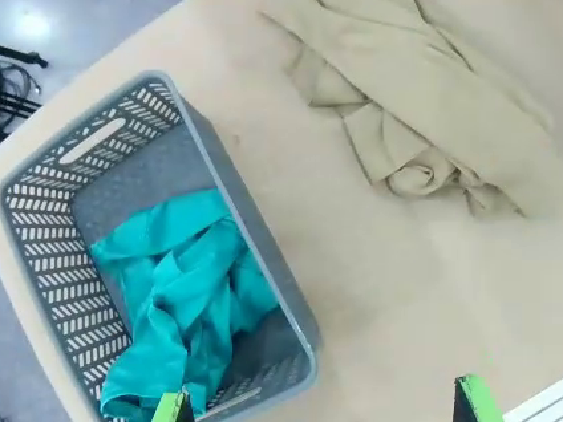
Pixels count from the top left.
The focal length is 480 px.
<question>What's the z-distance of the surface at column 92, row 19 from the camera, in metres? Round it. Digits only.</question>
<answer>1.54</answer>
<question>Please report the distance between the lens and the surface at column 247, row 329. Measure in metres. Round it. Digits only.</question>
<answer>0.47</answer>
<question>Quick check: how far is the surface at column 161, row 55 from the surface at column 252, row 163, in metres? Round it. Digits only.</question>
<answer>0.18</answer>
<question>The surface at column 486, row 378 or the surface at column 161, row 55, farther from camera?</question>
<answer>surface at column 161, row 55</answer>
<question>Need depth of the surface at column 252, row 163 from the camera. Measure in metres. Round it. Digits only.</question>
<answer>0.51</answer>
